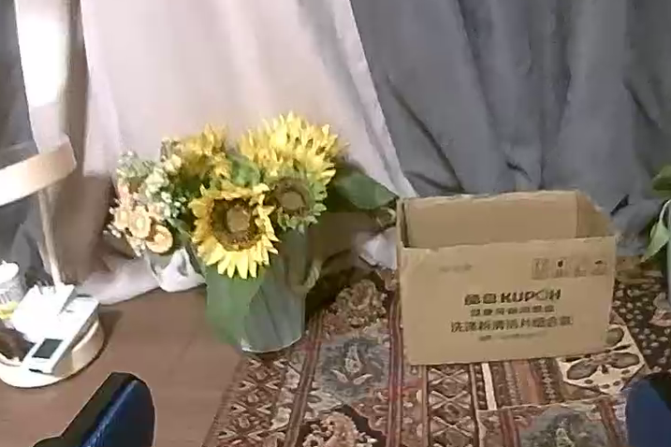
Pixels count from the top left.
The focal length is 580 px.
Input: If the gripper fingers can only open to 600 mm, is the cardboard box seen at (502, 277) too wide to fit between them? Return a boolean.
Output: False
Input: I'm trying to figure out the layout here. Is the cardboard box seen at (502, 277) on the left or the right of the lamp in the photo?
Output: Right
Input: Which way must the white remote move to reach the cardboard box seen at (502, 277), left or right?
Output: Right
